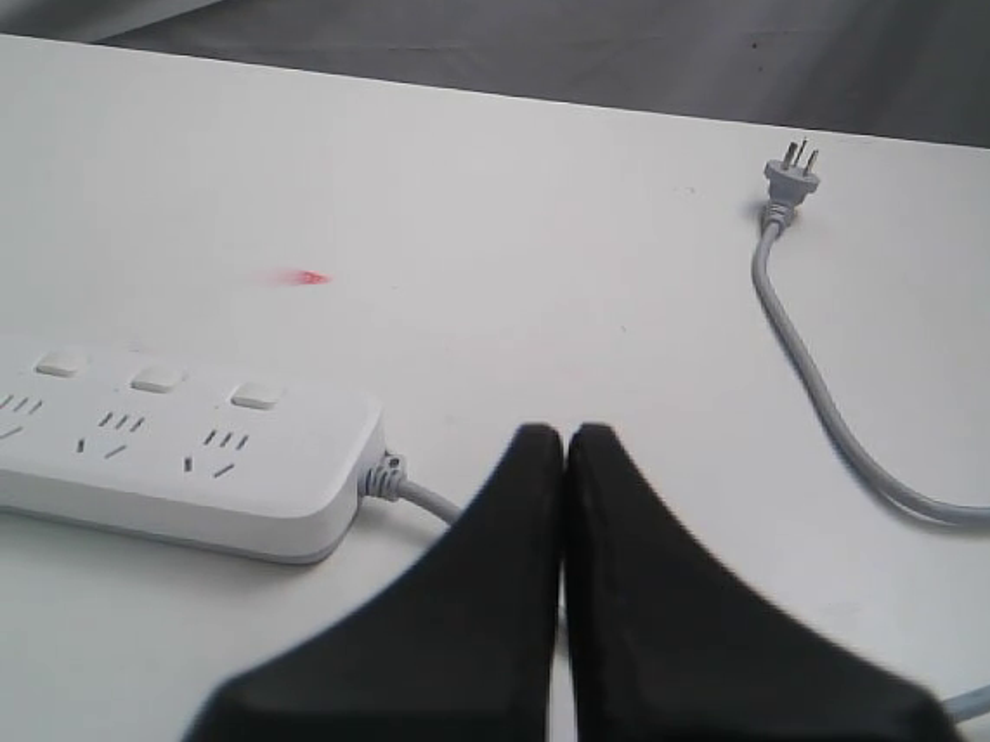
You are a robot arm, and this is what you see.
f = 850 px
Prompt: how far do I still have to push forward to be even with the power strip
A. 7 in
B. 11 in
Response: A

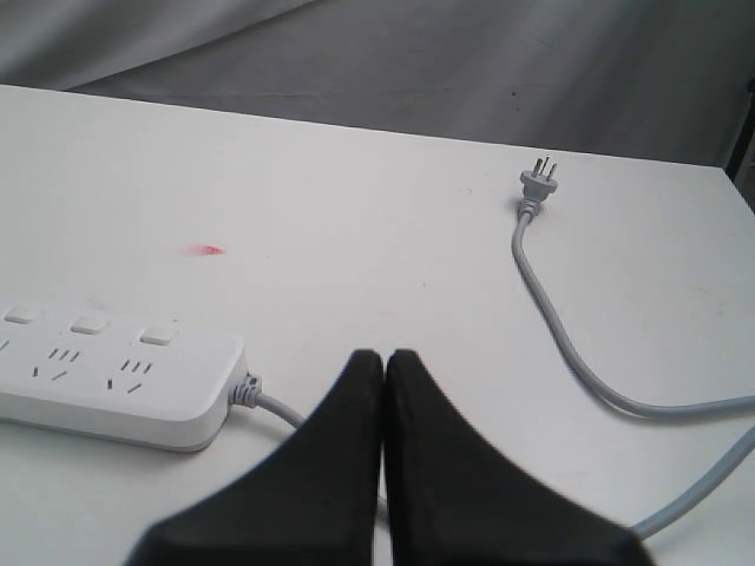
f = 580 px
Prompt: how far do I still have to push forward to be even with the power strip
A. 3 in
B. 1 in
C. 6 in
D. 14 in
Response: C

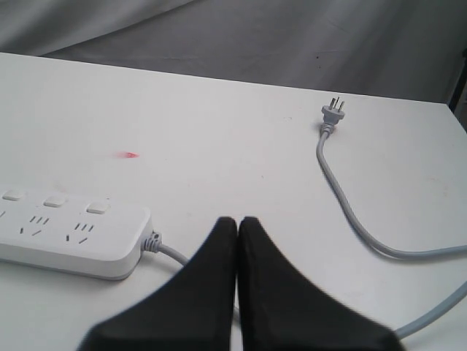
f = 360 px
Prompt: how far do I still have to push forward to be even with the power strip
A. 11 in
B. 4 in
C. 2 in
D. 6 in
Response: D

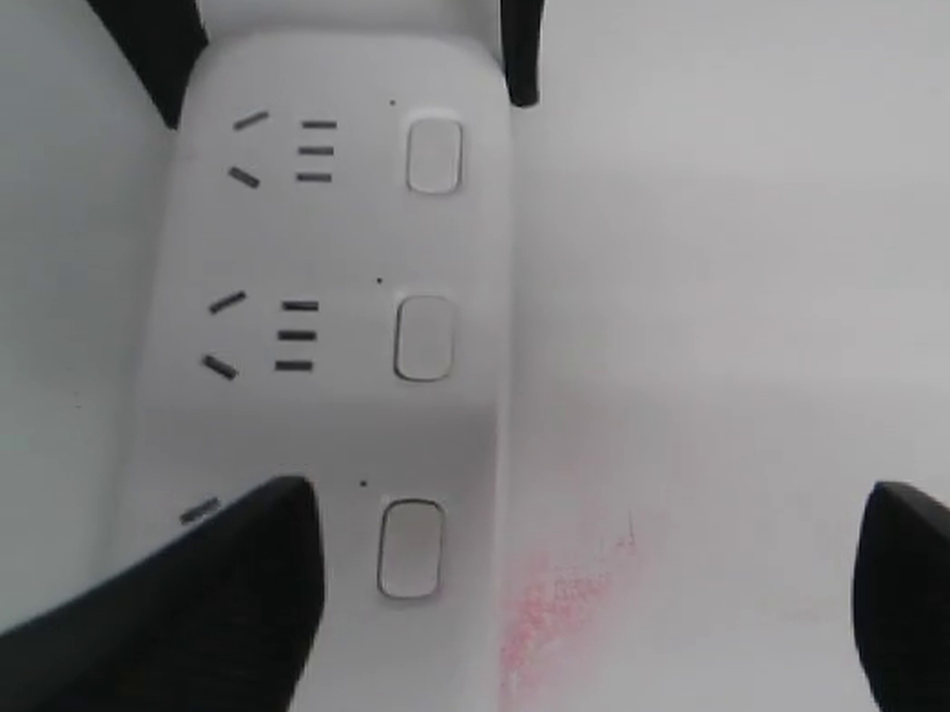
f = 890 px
Prompt: how far do I still have to push forward to be even with the power strip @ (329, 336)
A. 1 in
B. 3 in
Response: B

